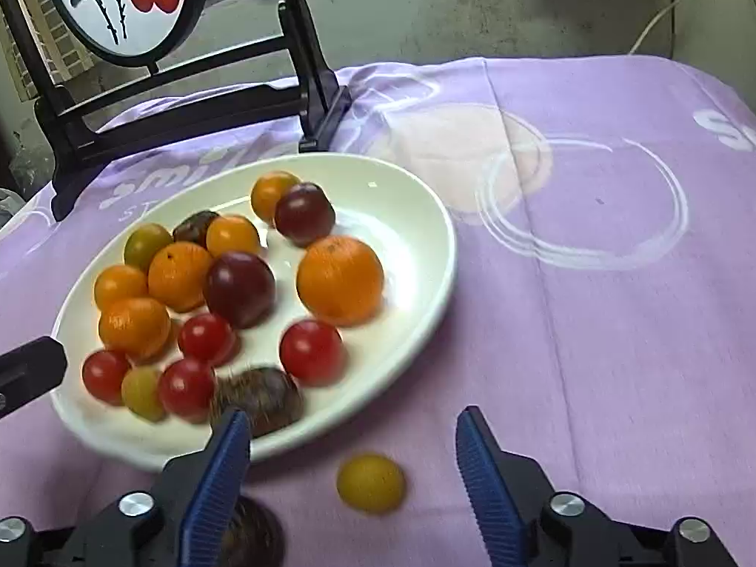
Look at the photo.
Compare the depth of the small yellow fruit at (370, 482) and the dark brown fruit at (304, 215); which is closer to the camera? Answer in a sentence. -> It's the small yellow fruit.
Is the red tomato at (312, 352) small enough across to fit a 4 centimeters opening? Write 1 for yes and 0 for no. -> 1
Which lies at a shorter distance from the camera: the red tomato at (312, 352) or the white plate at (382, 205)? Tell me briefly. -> The red tomato, by the look of it.
